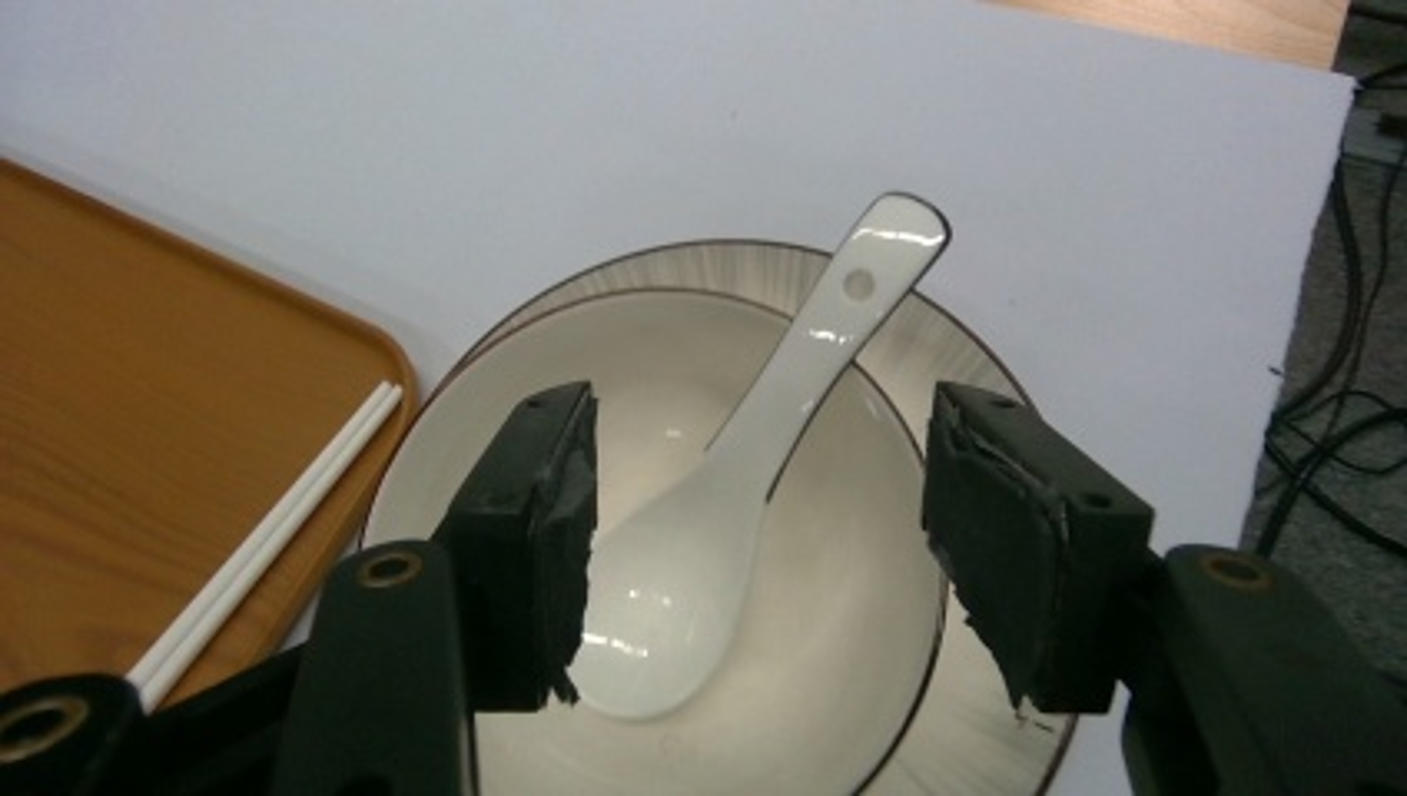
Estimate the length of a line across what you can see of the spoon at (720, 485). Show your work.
Real size ≈ 12.8 cm
Opposite edges: (602, 707), (867, 210)
Size in the image = √((867 - 602)² + (707 - 210)²) = 563 px
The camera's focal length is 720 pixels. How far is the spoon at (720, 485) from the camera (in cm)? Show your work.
Depth = focal length · real size / size in the image = 720 · 12.8 / 563 = 16.4 cm
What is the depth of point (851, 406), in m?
0.150
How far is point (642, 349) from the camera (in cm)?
17.0
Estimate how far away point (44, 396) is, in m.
0.261
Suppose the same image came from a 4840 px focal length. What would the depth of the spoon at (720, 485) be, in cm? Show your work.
Depth = focal length · real size / size in the image = 4840 · 12.8 / 563 = 110.0 cm
